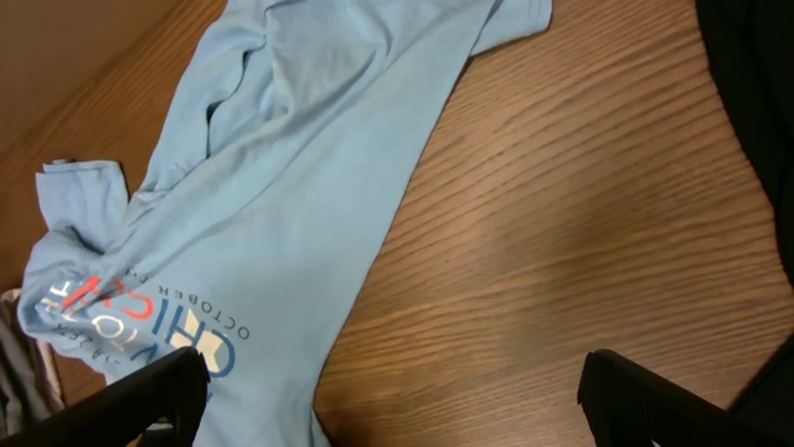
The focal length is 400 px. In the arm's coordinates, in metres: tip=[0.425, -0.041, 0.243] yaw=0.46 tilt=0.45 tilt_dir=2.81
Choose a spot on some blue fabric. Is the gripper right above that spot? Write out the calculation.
Blue fabric: at (216, 266)
Going straight down, the gripper lands at: (493, 231)
Offset right in the picture ≈ -0.291 m
Offset up in the picture ≈ -0.054 m
Picture right, in the arm's axes = (cos(yaw), sin(yaw)) = (cos(0.46), sin(0.46)) = (0.896, 0.444)
Picture up, in the arm's axes = (-sin(yaw), cos(yaw)) = (-0.444, 0.896)
Move = offset right · picture right + offset up · picture up = -0.291 · (0.896, 0.444) + (-0.054) · (-0.444, 0.896) = (-0.237, -0.178) m
New position = tip + move = (0.425, -0.041) + (-0.237, -0.178) = (0.188, -0.219) m
Length of the move = √((-0.237)² + (-0.178)²) = 0.296 m
Lined up (within 0.02 m)? 0.296 ≥ 0.02, so no
